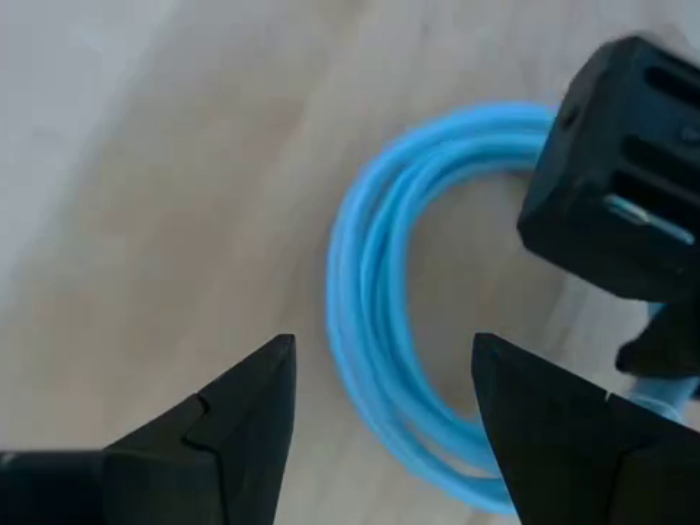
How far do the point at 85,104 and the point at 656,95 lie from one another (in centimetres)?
14.5

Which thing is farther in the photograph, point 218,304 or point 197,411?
point 218,304

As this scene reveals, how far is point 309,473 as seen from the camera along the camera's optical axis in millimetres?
166

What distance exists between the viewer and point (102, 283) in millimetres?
139

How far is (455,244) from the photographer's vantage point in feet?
0.590

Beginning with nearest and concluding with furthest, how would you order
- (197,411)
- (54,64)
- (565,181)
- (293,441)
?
(197,411) < (565,181) < (54,64) < (293,441)

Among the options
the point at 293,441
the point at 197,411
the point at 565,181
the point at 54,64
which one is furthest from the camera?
the point at 293,441

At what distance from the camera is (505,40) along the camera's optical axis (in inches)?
7.13

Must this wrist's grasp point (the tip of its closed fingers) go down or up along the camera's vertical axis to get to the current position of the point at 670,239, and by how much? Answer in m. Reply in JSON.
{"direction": "up", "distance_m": 0.025}

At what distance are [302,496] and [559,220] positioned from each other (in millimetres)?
129

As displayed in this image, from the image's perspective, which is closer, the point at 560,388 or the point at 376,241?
the point at 560,388

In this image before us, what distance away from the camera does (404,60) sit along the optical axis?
167mm

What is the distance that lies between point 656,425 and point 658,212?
47 millimetres

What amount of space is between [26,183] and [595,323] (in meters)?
0.218

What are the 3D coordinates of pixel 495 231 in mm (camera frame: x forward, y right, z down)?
(186, 56, -12)

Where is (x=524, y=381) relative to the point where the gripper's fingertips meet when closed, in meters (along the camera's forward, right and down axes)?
(-0.028, 0.023, 0.000)

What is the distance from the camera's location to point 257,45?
150mm

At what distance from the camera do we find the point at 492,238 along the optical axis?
7.30 inches

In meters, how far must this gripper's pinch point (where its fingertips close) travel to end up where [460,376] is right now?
0.087

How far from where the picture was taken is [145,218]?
0.142m

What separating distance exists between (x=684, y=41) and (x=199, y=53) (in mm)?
210

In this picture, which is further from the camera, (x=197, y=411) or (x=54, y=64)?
(x=54, y=64)

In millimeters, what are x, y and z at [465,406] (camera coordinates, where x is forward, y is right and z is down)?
(187, 46, 57)

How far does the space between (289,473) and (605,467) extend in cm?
12.5

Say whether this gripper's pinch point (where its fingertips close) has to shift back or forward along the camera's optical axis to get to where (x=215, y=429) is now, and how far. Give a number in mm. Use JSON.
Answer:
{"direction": "back", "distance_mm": 47}

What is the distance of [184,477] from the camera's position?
4.9cm

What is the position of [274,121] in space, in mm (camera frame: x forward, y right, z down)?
(154, -25, -46)
